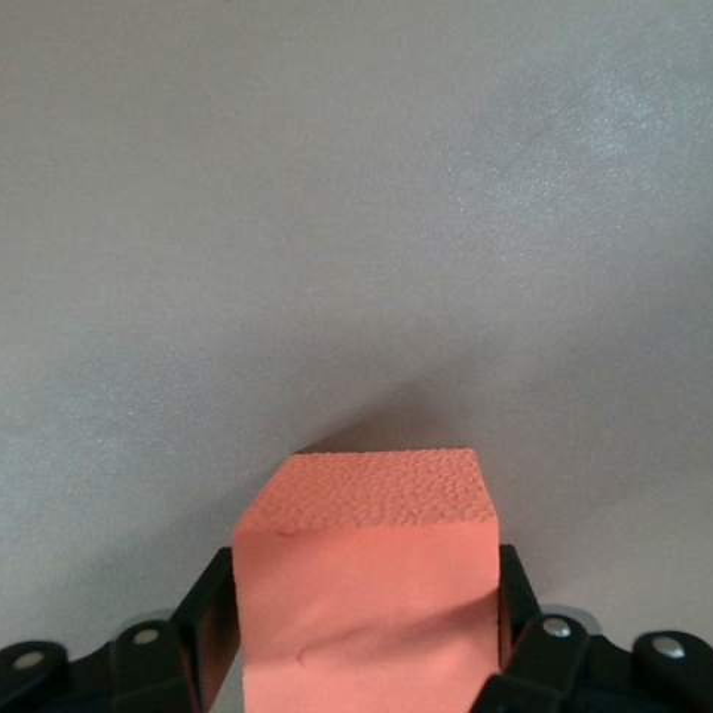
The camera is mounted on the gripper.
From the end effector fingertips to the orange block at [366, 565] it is 4.0 centimetres.
